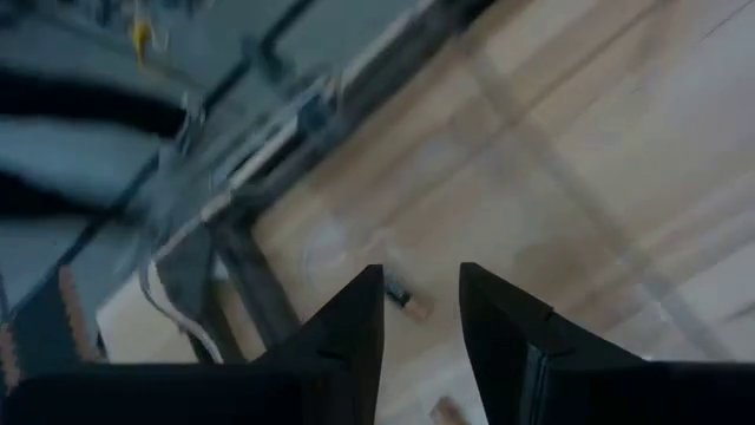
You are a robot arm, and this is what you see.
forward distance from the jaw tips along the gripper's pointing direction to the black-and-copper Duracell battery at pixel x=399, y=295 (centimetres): 10.2
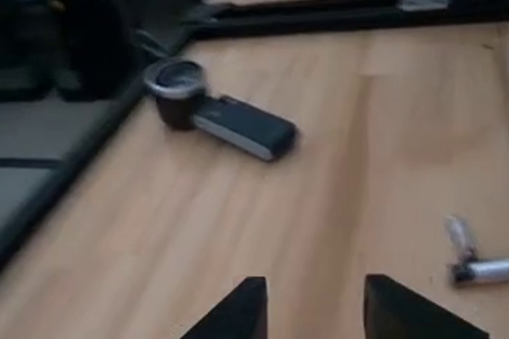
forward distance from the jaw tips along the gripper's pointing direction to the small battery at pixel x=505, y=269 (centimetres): 18.3
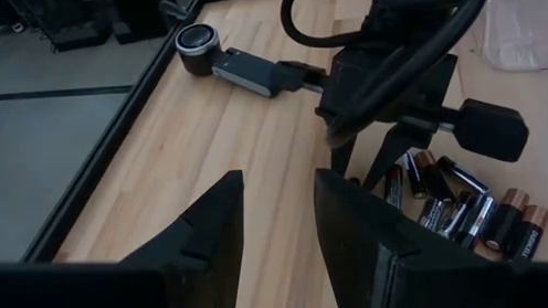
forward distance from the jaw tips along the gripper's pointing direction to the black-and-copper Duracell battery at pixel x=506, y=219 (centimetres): 11.5
